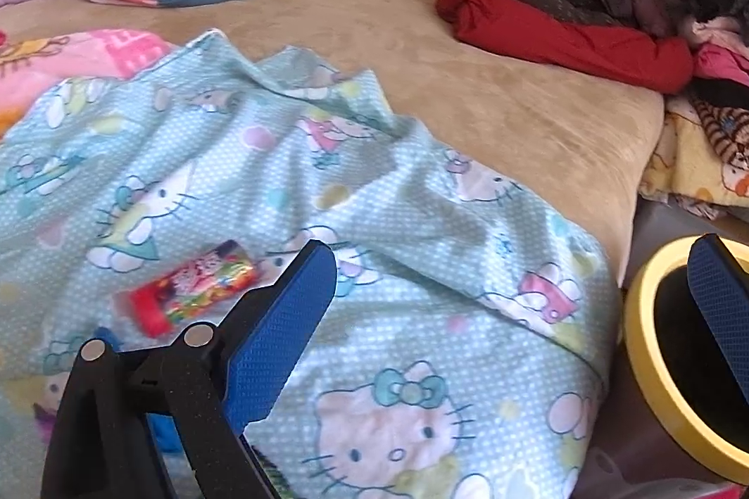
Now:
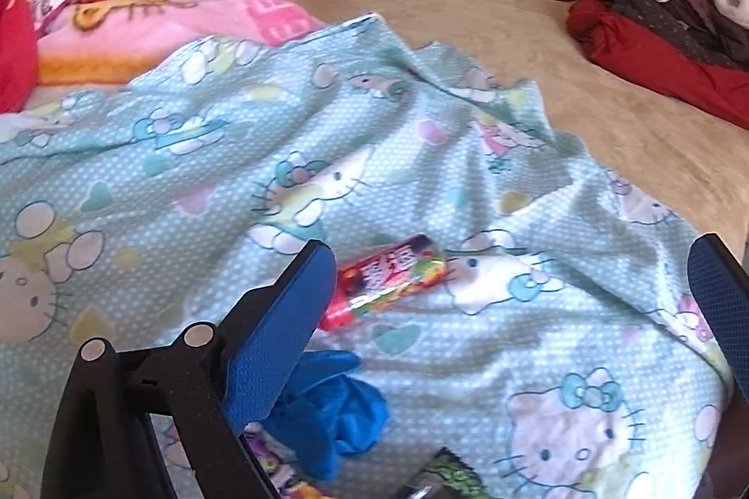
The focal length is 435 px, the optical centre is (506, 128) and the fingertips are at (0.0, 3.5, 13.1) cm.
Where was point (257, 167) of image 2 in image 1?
[99, 195]
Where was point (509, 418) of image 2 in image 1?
[314, 417]
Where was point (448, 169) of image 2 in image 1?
[270, 171]
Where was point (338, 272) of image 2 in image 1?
[152, 283]
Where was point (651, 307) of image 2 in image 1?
[477, 291]
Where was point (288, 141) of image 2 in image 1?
[125, 167]
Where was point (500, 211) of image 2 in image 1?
[319, 207]
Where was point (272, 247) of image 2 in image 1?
[109, 267]
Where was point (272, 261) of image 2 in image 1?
[111, 279]
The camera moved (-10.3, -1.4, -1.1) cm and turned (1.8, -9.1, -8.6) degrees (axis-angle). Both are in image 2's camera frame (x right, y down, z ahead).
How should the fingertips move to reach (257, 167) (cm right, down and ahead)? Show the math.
In image 1: (99, 195)
Lens distortion: too large to triangulate
Depth by eye ~ 28.4 cm
Right of the camera ~ -18.5 cm
Down from the camera ~ 2.9 cm
Offset = (right, down, depth) - fingertips = (-18.5, 2.9, 28.4) - (0.0, 3.5, 13.1) = (-18.5, -0.6, 15.3) cm
If I closed now, would that point be between the fingertips? no
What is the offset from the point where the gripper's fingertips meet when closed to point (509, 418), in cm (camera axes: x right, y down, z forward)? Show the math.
In image 1: (314, 417)
Lens distortion: too large to triangulate
Depth by eye ~ 21.0 cm
Right of the camera ~ 0.2 cm
Down from the camera ~ 16.8 cm
Offset = (right, down, depth) - fingertips = (0.2, 16.8, 21.0) - (0.0, 3.5, 13.1) = (0.2, 13.3, 7.9) cm
If I closed now, would that point be between the fingertips? no
